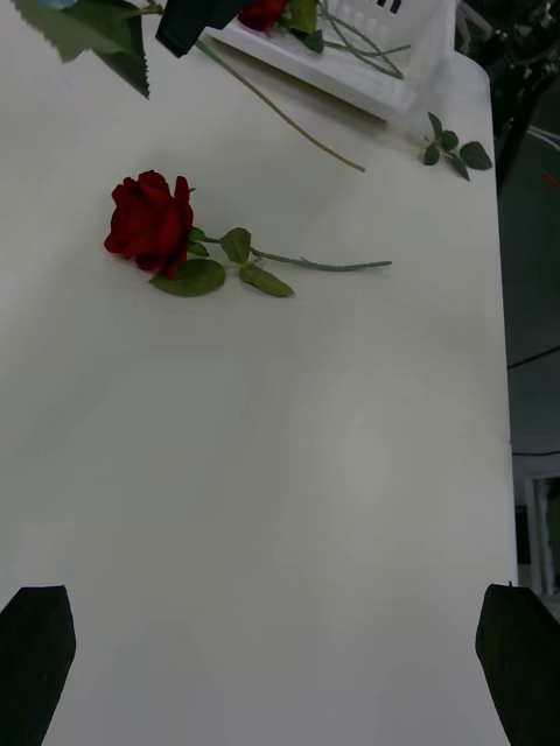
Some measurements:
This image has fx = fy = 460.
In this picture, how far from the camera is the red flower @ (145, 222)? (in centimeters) 39.1
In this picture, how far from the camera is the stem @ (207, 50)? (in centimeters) 64.2
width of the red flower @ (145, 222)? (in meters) 0.070
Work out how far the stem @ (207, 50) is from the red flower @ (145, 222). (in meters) 0.414
